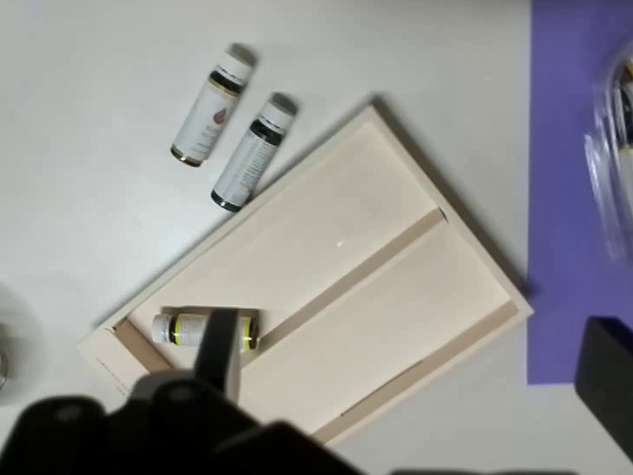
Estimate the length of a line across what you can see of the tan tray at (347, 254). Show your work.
True size ≈ 18.6 cm
Opposite edges: (223, 225), (374, 416)
Size in pixels = √((374 − 223)² + (416 − 225)²) = 243 px
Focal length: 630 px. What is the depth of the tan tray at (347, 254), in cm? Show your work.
Distance from the camera = focal length × true size ÷ size in pixels = 630 × 18.6 ÷ 243 = 48.2 cm
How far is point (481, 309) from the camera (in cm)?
46.4
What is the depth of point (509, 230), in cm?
44.8
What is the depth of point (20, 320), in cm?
51.3
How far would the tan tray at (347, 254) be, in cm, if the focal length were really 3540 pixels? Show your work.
Distance from the camera = focal length × true size ÷ size in pixels = 3540 × 18.6 ÷ 243 = 271.0 cm
